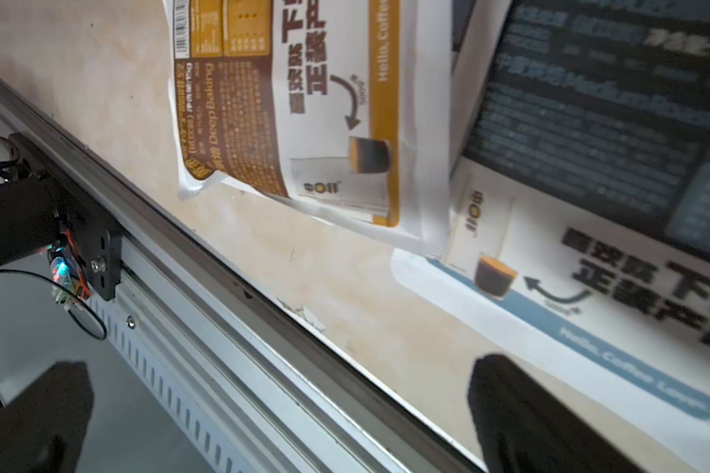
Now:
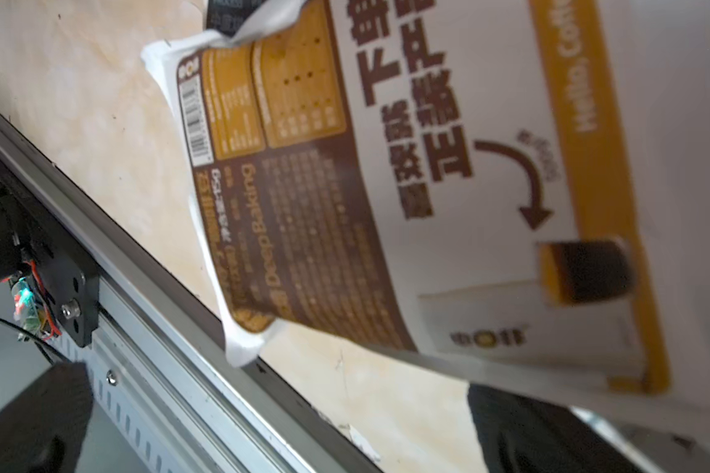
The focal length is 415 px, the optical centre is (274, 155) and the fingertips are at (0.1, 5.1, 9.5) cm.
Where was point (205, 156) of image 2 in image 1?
[184, 53]
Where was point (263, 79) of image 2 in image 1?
[228, 11]
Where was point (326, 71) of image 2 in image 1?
[264, 15]
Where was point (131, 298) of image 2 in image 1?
[147, 249]
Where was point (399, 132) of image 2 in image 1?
[295, 61]
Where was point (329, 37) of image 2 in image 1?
out of view
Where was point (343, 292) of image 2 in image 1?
[252, 152]
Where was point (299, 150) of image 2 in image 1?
[241, 60]
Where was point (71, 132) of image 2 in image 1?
[100, 115]
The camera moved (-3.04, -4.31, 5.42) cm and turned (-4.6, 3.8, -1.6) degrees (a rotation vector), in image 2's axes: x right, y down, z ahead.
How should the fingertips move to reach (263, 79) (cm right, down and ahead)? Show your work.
Same point in image 1: (228, 11)
Lens distortion: small, but non-square pixels can throw off triangulation
Depth by eye ≈ 9.6 cm
Right of the camera = (x − centre x) × depth / focal length = (263 − 274) × 9.6 / 415 = -0.3 cm
Down from the camera = (y − centre y) × depth / focal length = (79 − 155) × 9.6 / 415 = -1.8 cm
Offset = (right, down, depth) − fingertips = (-0.3, -1.8, 9.6) − (0.1, 5.1, 9.5) = (-0.4, -6.9, 0.1) cm
Would the fingertips close on that exact spot? no
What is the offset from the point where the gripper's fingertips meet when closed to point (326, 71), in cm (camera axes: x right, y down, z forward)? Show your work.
Same point in image 1: (264, 15)
Lens distortion: small
Without the rotation = (264, 15) rotated by (4.6, -3.8, 1.6) degrees = (240, -24)
Disparity in y = -24 − 71 = -95 px
Pixels from centre = -24 − 155 = -179 px
Depth = (focal length × move down − pixels from centre × move ahead) / disparity = (415 × (-4.31) − (-179) × 5.42) / (-95) = (-1788.65 − (-970.18)) / (-95) = -818.47 / (-95) = 8.6 cm
Right of the camera = (x − centre x) × depth / focal length = (326 − 274) × 8.6 / 415 = 1.1 cm
Down from the camera = (y − centre y) × depth / focal length = (71 − 155) × 8.6 / 415 = -1.7 cm
Offset = (right, down, depth) − fingertips = (1.1, -1.7, 8.6) − (0.1, 5.1, 9.5) = (1.0, -6.8, -0.9) cm
Would the fingertips close on that exact spot? no
